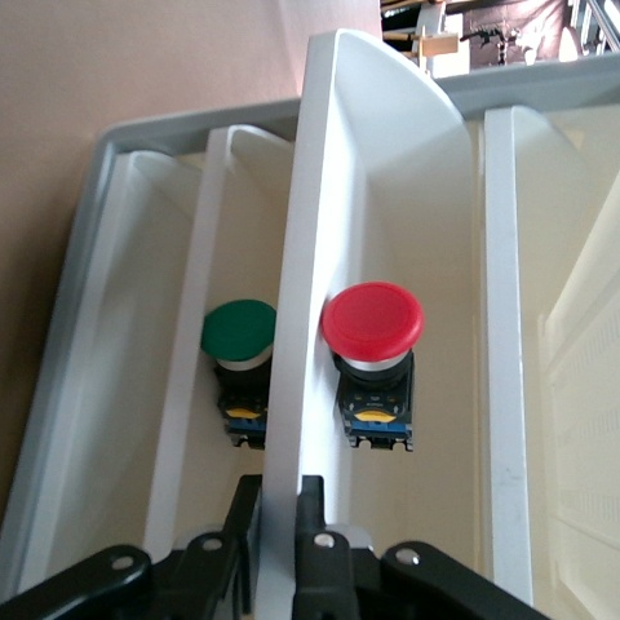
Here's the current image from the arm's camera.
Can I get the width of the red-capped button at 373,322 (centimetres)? 3.5 centimetres.
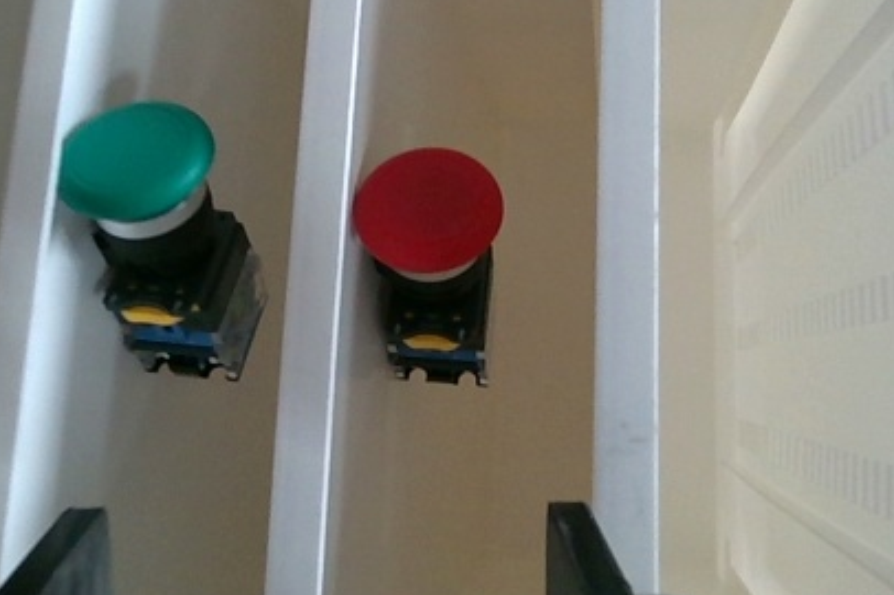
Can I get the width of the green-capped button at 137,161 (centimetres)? 3.5 centimetres.
